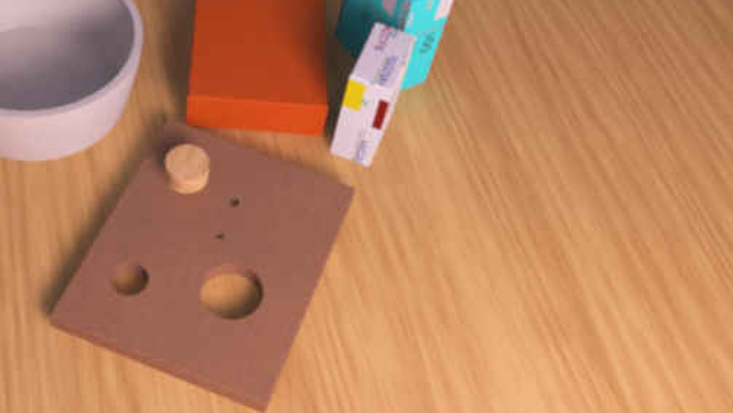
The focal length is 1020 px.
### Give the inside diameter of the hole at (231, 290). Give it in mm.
34 millimetres

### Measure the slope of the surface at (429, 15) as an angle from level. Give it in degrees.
90 degrees

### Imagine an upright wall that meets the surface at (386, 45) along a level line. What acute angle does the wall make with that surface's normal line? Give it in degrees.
0 degrees

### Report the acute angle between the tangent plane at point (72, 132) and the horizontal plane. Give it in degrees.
80 degrees

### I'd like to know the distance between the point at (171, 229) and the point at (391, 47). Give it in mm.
161 millimetres

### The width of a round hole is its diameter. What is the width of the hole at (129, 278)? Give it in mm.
20 millimetres

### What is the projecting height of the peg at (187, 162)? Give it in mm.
12 millimetres

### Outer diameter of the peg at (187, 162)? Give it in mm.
25 millimetres

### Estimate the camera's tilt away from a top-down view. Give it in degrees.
36 degrees

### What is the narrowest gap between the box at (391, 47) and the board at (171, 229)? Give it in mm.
26 millimetres

